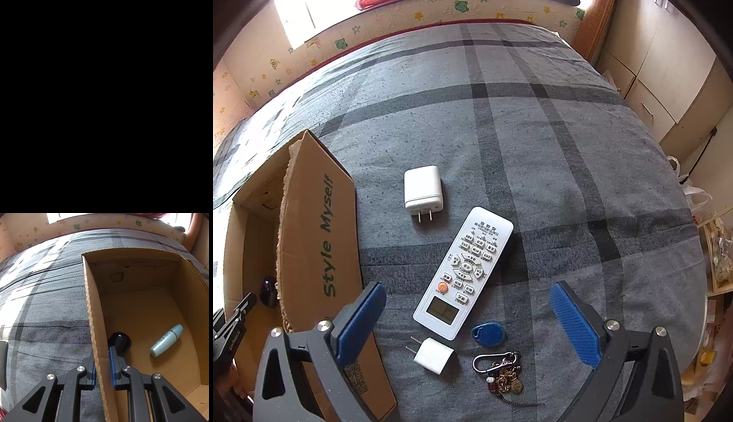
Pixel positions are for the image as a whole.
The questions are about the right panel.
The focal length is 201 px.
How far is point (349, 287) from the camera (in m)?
0.166
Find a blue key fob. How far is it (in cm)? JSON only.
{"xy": [489, 334], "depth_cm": 17.3}
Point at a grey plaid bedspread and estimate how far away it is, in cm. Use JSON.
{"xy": [538, 146], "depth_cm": 25.0}
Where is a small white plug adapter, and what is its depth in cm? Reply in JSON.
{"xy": [434, 355], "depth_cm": 15.5}
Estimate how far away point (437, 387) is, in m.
0.156
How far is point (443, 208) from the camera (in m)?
0.224
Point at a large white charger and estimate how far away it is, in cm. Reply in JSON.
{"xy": [422, 188], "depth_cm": 21.6}
